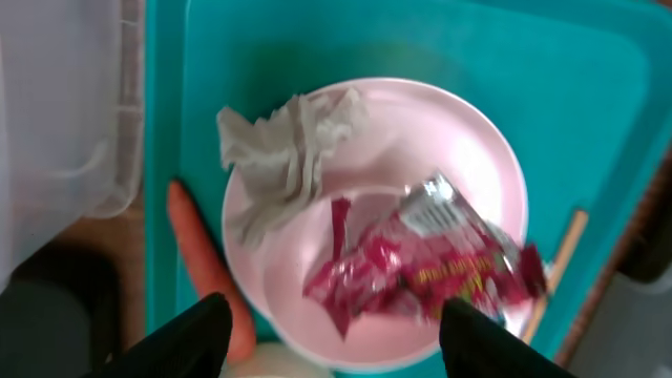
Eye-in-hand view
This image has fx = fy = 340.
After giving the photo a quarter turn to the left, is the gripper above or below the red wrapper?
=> below
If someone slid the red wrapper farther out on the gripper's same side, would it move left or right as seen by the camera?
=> right
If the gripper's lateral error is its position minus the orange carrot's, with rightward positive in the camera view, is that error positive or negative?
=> positive
